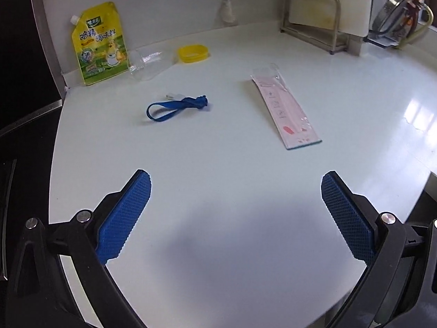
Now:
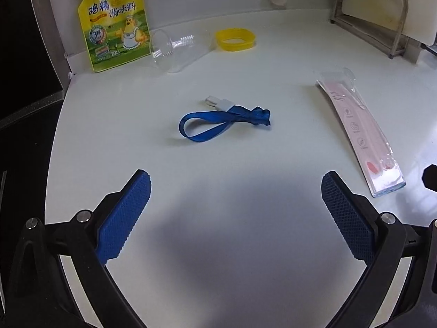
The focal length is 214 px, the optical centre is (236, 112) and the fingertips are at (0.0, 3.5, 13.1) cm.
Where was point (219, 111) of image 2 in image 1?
[174, 101]
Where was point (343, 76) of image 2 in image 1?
[271, 70]
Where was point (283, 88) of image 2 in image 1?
[225, 84]
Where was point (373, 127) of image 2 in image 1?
[293, 103]
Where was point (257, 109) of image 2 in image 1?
[200, 98]
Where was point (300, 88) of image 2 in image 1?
[239, 83]
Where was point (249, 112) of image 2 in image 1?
[195, 100]
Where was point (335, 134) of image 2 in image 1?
[261, 111]
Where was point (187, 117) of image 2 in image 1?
[151, 105]
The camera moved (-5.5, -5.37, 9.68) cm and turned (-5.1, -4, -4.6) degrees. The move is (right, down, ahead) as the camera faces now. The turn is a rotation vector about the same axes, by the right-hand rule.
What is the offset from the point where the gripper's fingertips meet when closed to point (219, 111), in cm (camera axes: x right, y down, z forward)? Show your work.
Match in image 1: (174, 101)
Lens distortion: small
With the camera's turn undone = (174, 101) rotated by (5.1, 4, 4.6) degrees = (191, 78)
Parallax in y = 78 − 111 = -33 px
Pixels from centre = 78 − 112 = -34 px
Depth = (focal length × move down − pixels from centre × move ahead) / parallax = (214 × (-5.37) − (-34) × 9.68) / (-33) = (-1149.18 − (-329.12)) / (-33) = -820.06 / (-33) = 24.9 cm
Right of the camera = (x − centre x) × depth / focal length = (219 − 236) × 24.9 / 214 = -2.0 cm
Down from the camera = (y − centre y) × depth / focal length = (111 − 112) × 24.9 / 214 = -0.1 cm
Offset = (right, down, depth) − fingertips = (-2.0, -0.1, 24.9) − (0.0, 3.5, 13.1) = (-2.0, -3.6, 11.8) cm
Would closing now pinch that exact spot? no
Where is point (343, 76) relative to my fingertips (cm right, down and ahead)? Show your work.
Match in image 1: (271, 70)
Lens distortion: too large to triangulate
Depth by eye ≈ 30.0 cm
Right of the camera ≈ 16.7 cm
Down from the camera ≈ -5.5 cm
Offset = (right, down, depth) − fingertips = (16.7, -5.5, 30.0) − (0.0, 3.5, 13.1) = (16.7, -9.0, 16.9) cm
Would closing now pinch that exact spot? no
